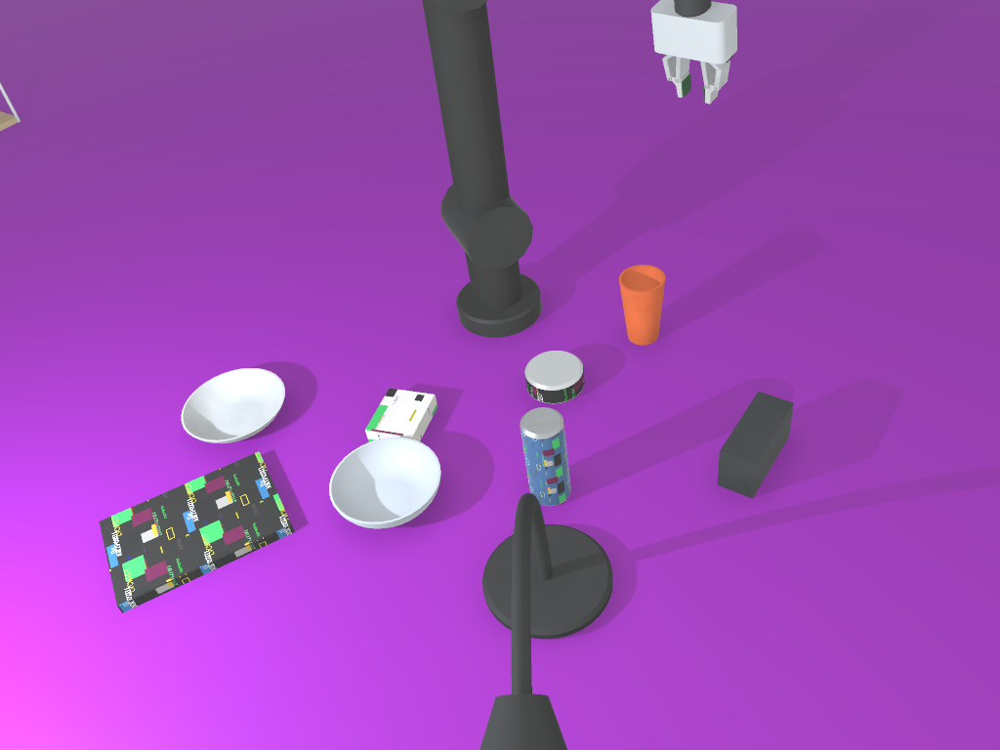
Operator: How big is the block at x=755, y=444 along its longest side? Give it in m.
Robot: Around 0.135 metres
Operator: What's the grasp width for the can at x=546, y=455? Give it in m.
Robot: Around 0.050 metres
Operator: From this photo, how wide is the block at x=755, y=444? Give it in m.
Robot: Around 0.066 metres
Operator: How far is the bowl at x=385, y=482 from me, looking through this camera? Give it in m.
Robot: Around 1.182 metres
